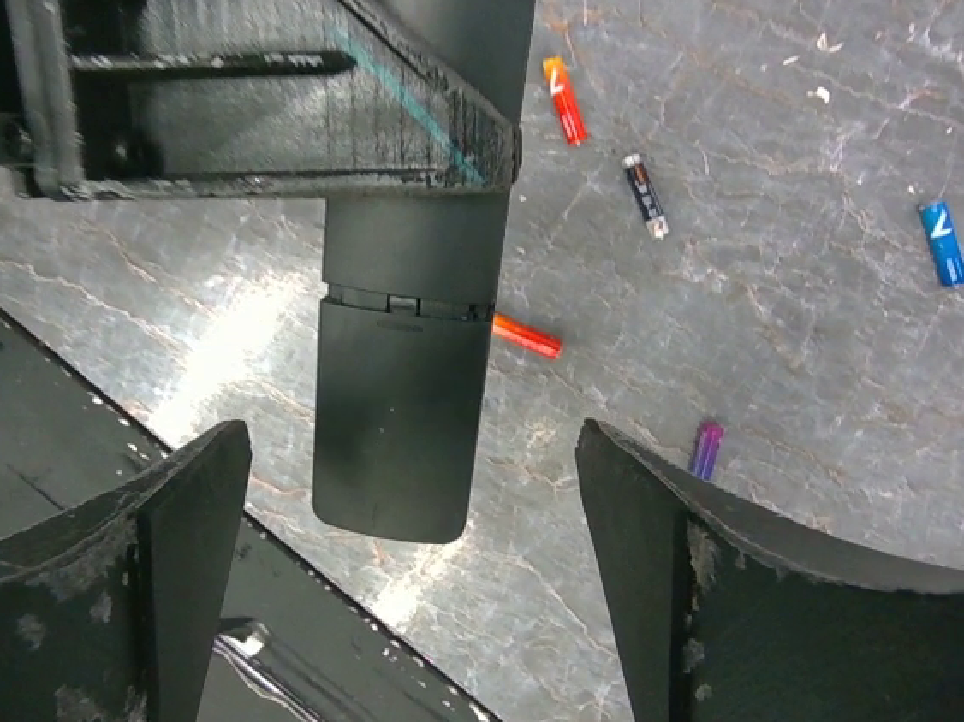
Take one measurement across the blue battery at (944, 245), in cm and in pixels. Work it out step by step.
Actual size ≈ 4.1 cm
Endpoints: (932, 204), (956, 286)
Size in the image = sqrt((956 - 932)^2 + (286 - 204)^2) = 85 px
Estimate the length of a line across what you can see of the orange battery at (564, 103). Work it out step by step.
Actual size ≈ 4.3 cm
Endpoints: (550, 59), (578, 144)
Size in the image = sqrt((578 - 550)^2 + (144 - 59)^2) = 89 px
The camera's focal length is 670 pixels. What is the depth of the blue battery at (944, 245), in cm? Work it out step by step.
Depth = focal length * actual size / size in the image = 670 * 4.1 / 85 = 32.3 cm
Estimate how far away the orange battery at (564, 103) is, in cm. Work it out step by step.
Depth = focal length * actual size / size in the image = 670 * 4.3 / 89 = 32.4 cm
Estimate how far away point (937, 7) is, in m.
0.322
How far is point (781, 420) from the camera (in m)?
0.337
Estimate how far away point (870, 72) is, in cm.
32.5
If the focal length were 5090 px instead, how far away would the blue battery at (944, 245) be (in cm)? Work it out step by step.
Depth = focal length * actual size / size in the image = 5090 * 4.1 / 85 = 245.5 cm
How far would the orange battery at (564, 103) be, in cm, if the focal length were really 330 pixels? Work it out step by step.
Depth = focal length * actual size / size in the image = 330 * 4.3 / 89 = 15.9 cm
